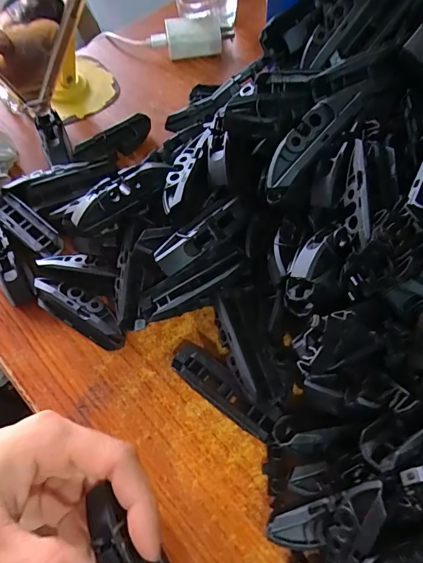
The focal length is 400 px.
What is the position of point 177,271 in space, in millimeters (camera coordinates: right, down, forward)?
(-20, -6, 226)

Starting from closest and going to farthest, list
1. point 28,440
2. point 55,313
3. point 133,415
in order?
point 28,440 < point 133,415 < point 55,313

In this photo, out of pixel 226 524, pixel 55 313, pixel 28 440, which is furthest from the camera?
pixel 55 313

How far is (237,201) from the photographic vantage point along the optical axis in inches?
9.51

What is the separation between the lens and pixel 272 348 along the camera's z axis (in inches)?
9.38

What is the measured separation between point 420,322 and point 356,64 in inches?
6.11

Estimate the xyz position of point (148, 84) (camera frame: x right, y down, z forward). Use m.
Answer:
(-0.061, -0.191, 0.383)

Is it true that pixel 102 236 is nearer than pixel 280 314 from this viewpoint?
No

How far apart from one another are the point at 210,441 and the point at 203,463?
0.040 feet

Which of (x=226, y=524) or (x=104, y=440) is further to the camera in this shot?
(x=226, y=524)

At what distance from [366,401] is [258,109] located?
174 millimetres

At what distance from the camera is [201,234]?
8.92 inches

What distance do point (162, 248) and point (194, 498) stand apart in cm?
14.0

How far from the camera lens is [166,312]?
0.24 meters

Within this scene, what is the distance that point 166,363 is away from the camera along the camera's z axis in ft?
0.84

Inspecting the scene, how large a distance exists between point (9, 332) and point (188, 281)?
130 mm

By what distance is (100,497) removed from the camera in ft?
0.57

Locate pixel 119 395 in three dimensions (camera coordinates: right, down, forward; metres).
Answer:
(-0.057, 0.071, 0.245)

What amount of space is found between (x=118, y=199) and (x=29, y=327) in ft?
0.35

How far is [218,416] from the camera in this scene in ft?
0.78

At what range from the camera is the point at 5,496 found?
16.0cm

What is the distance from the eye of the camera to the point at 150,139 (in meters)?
0.35

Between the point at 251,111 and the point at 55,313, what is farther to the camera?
the point at 55,313
